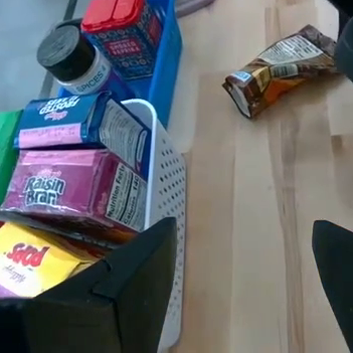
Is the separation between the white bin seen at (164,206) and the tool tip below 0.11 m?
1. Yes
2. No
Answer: 2
